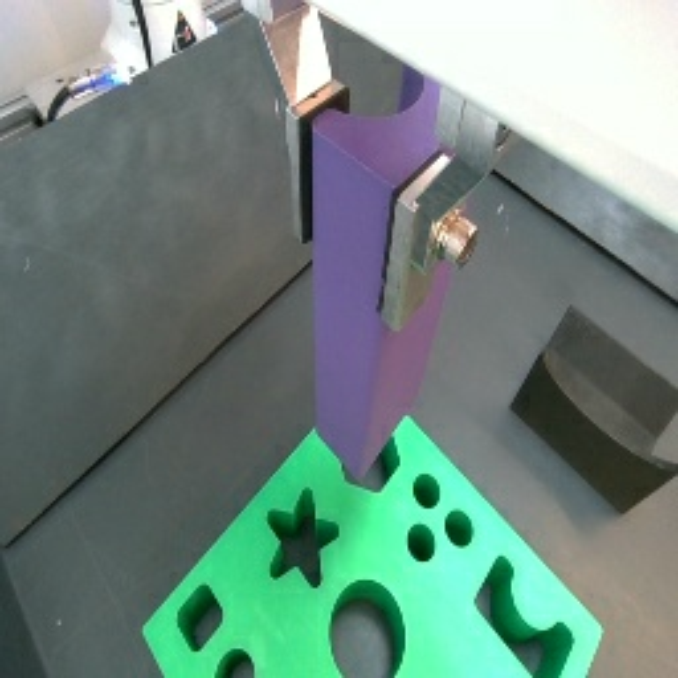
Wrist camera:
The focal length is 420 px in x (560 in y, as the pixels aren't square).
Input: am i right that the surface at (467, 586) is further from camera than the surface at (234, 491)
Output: No.
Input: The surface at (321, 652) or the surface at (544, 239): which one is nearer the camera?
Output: The surface at (321, 652).
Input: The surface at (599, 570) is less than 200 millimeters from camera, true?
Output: No.
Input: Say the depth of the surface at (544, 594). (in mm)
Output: 299 millimeters.
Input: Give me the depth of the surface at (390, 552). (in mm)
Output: 311 millimeters.
